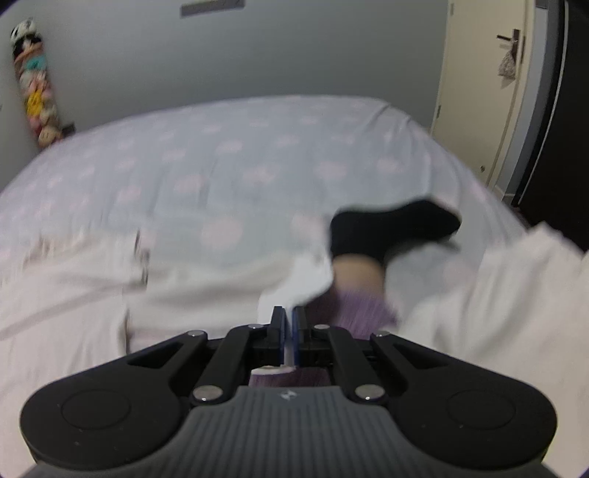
- Tell which is farther away: the point at (x=304, y=25) or the point at (x=135, y=288). Use a full sentence.
- Checking the point at (x=304, y=25) against the point at (x=135, y=288), the farther from the camera turns out to be the point at (x=304, y=25).
- The point at (x=221, y=155) farther than the point at (x=127, y=241) by in centimeters? Use a full sentence.
- From the camera, the point at (x=221, y=155) is more distant than the point at (x=127, y=241) by 20.8 centimetres.
- Compute the depth of the point at (x=215, y=118) in camera coordinates. Report lengths in centimeters. Use a full sentence.
- The estimated depth of the point at (x=215, y=118) from the camera is 87.0 centimetres.
- Along the viewing direction, how far away is the point at (x=180, y=155) in centimeters? Use a full sentence.
- The range from the camera to the point at (x=180, y=155) is 65.6 centimetres.
- Estimate, in the real 3D scene, the distance from the point at (x=221, y=155) to the point at (x=494, y=213). Report lengths in centimeters. Use a full sentence.
- Measured point to point, the point at (x=221, y=155) and the point at (x=494, y=213) are 65.7 centimetres apart.
- Measure how far the point at (x=135, y=288) and the point at (x=215, y=118) are from each other. Report lengths in centimeters. Use a full sentence.
- Measured in 3D, the distance from the point at (x=135, y=288) to the point at (x=215, y=118) is 72.6 centimetres.
